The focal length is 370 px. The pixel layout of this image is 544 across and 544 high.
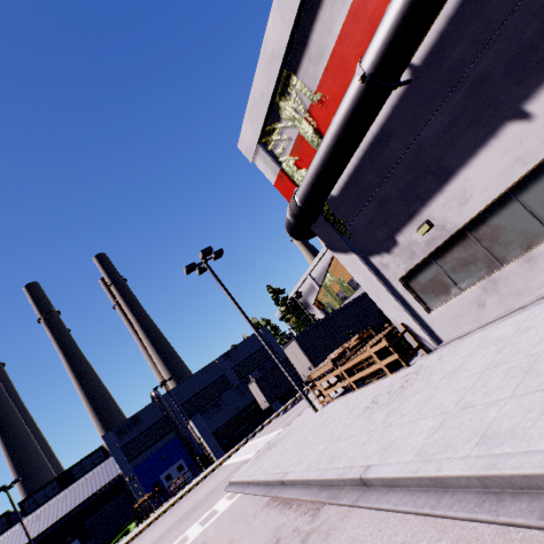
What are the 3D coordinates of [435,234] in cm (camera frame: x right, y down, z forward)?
(473, -108, 1061)

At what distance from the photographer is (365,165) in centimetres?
1140

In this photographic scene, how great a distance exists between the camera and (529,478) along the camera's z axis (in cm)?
368

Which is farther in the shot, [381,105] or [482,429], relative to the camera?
[381,105]

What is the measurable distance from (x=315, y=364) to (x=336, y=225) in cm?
1330

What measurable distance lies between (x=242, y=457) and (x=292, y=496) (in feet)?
62.1

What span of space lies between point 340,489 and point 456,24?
33.2ft

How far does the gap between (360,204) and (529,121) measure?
5231 mm

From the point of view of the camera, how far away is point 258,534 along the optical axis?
882cm

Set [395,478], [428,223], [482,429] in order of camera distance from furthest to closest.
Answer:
[428,223]
[395,478]
[482,429]

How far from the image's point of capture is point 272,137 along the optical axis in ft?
45.9

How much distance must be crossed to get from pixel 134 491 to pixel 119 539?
5.15 meters

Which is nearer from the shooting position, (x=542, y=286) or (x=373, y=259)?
(x=542, y=286)

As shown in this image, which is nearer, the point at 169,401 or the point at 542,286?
the point at 542,286

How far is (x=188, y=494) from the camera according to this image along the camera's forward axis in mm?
30852

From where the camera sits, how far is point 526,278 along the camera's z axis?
30.2 ft

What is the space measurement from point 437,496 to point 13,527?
5795 cm

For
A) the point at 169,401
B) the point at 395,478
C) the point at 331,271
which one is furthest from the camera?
the point at 169,401

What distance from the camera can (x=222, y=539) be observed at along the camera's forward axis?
10702mm

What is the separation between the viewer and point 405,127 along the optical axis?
9.85m

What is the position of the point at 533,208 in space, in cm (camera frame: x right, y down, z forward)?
(606, -147, 851)

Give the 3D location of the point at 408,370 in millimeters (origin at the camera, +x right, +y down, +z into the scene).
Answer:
(4389, 3160, 11806)

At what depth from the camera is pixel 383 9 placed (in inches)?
352
